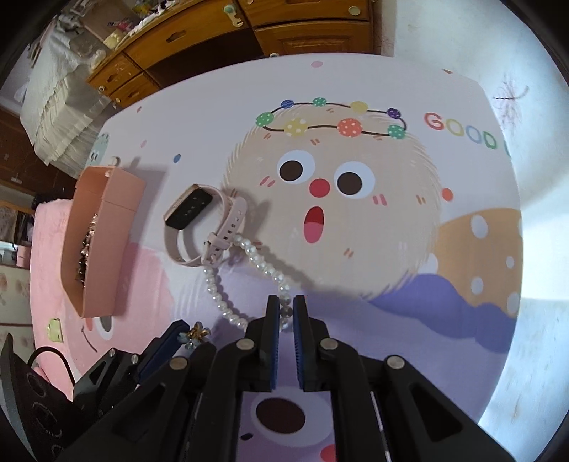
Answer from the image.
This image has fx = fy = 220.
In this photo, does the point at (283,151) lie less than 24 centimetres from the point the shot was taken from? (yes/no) yes
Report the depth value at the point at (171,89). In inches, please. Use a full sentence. Along the camera's viewing axis, the point at (171,89) is 9.1 inches out.
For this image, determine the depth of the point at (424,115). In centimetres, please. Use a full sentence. The z-distance from the camera to the point at (424,115) is 13.5 centimetres.
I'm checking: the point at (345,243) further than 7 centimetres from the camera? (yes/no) yes
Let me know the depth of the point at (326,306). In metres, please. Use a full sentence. Looking through the camera, the point at (326,306) is about 0.137 metres away.
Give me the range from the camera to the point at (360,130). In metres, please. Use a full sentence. From the lens, the point at (360,130) is about 0.148 metres away.
